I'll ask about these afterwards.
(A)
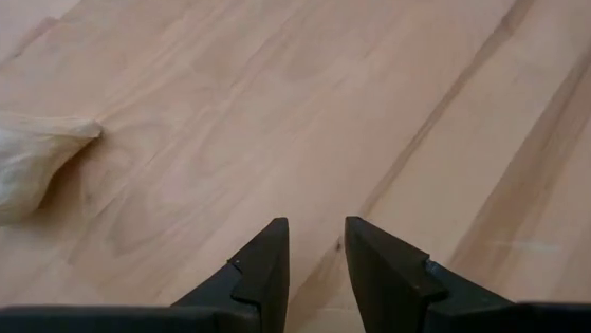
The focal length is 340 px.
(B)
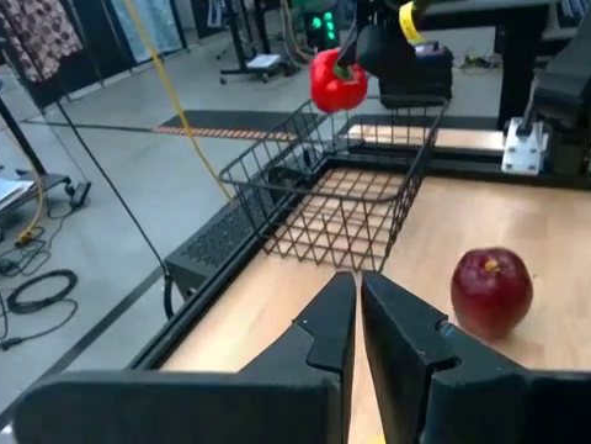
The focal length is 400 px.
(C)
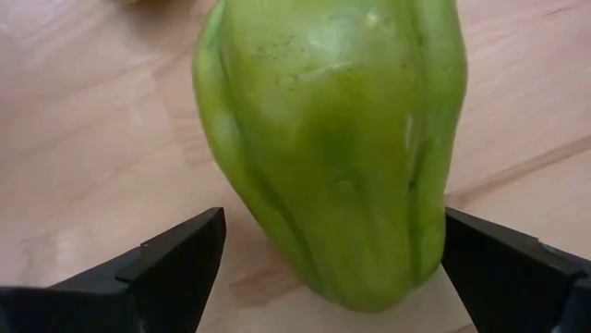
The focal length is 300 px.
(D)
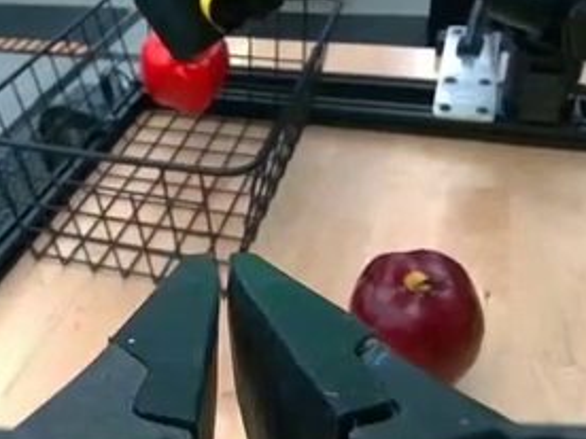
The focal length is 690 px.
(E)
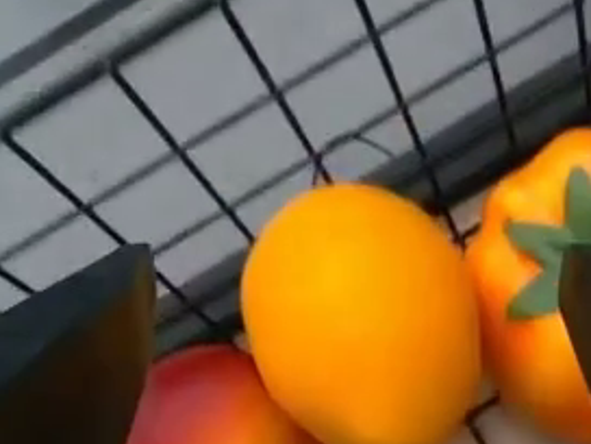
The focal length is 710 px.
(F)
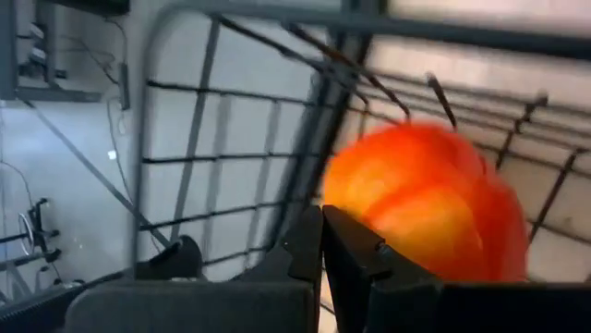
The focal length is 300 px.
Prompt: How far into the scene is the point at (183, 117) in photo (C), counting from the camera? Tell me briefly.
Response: Maybe 5 in.

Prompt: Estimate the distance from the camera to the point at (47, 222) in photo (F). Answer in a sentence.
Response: I'd say 119 in.

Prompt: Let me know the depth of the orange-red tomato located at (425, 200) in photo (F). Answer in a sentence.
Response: It's 4 in away.

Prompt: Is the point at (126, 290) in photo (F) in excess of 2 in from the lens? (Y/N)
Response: N

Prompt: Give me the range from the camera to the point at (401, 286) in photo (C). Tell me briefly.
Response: About 3 in.

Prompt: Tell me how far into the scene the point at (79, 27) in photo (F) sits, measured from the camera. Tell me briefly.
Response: Close to 81 in.

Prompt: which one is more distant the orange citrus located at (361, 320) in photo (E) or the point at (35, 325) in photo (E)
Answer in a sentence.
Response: The orange citrus located at (361, 320) in photo (E) is further.

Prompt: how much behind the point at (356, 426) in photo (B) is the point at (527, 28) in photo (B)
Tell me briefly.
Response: Something like 25 in.

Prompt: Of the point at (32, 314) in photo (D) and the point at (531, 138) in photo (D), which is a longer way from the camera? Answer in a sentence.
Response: It's the point at (531, 138) in photo (D).

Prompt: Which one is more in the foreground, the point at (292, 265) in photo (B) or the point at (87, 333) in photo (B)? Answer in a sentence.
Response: The point at (292, 265) in photo (B) sits closer.

